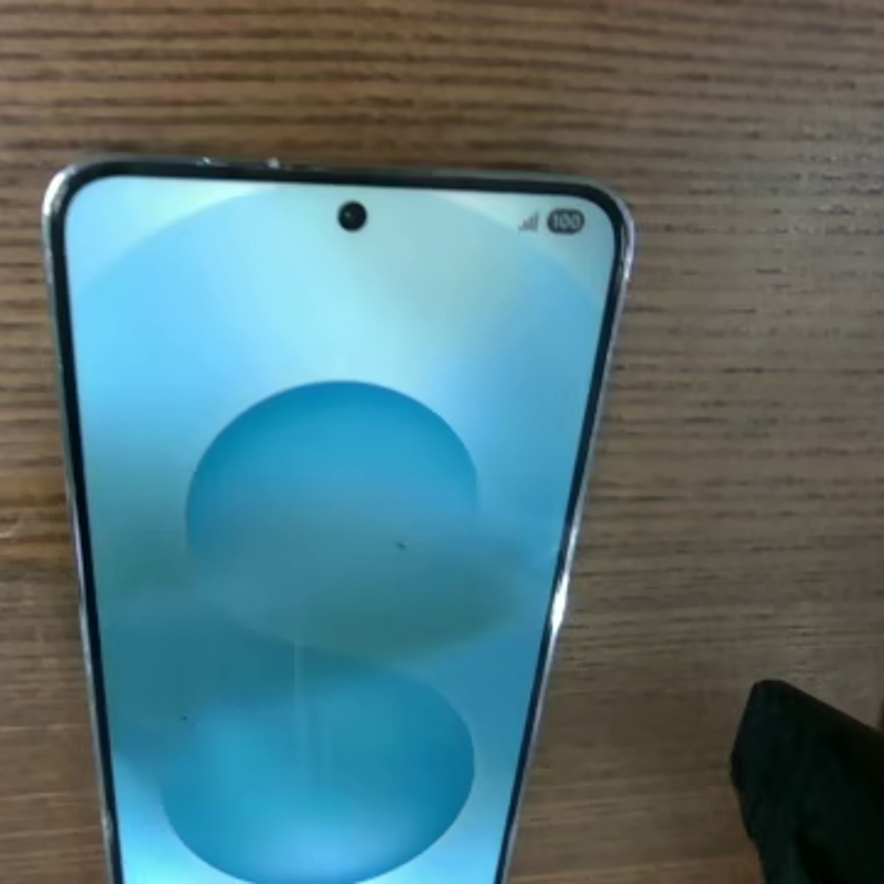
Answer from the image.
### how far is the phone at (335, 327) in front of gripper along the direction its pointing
roughly 0.023 metres

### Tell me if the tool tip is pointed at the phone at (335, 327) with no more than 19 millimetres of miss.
no

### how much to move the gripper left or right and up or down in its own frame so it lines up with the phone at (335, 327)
left: 0.002 metres, up: 0.042 metres

